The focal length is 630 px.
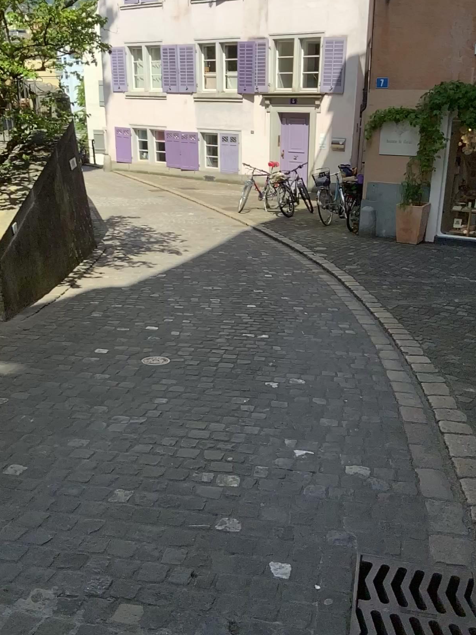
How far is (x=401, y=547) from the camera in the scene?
223cm

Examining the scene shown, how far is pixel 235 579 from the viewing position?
2.04 meters

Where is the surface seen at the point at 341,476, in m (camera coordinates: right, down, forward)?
(0.44, 0.68, 2.71)

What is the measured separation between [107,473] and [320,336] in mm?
2633

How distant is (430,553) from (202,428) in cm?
131

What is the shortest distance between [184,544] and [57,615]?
1.65 feet

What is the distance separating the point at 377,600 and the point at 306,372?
2.18 metres

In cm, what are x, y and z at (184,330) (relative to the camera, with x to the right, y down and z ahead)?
(-42, 11, 499)

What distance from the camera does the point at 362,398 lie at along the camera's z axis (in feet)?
12.0

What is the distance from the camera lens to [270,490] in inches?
101

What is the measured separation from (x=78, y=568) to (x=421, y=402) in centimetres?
223

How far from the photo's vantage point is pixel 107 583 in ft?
6.57

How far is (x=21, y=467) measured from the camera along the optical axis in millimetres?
2723

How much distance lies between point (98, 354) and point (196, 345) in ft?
2.35

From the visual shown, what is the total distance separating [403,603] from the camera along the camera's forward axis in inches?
77.9

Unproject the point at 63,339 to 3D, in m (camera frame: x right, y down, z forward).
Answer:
(-1.29, 0.17, 4.65)

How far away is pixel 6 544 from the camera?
220 cm

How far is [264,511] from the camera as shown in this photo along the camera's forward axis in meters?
2.42
